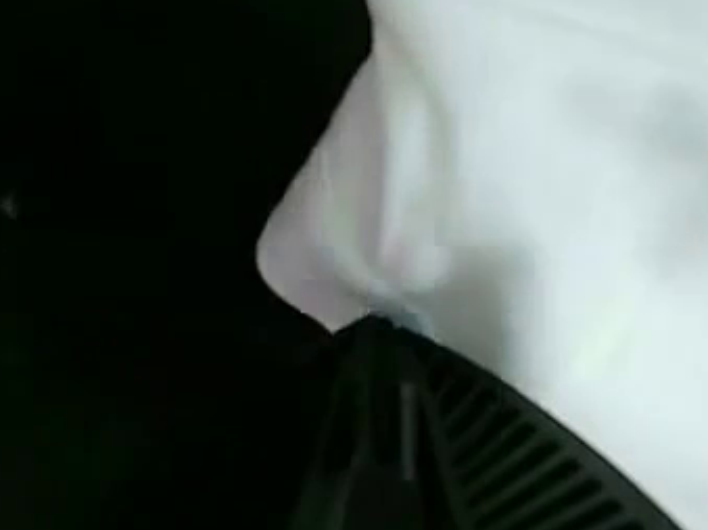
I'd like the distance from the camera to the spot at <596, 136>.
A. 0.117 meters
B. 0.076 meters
A
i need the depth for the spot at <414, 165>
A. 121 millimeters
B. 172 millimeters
A
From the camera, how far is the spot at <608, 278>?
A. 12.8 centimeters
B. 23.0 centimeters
A
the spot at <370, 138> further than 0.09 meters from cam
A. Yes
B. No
A
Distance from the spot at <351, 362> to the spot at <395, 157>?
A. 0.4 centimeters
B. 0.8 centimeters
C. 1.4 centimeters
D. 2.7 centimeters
D
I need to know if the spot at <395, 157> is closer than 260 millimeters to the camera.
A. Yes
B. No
A
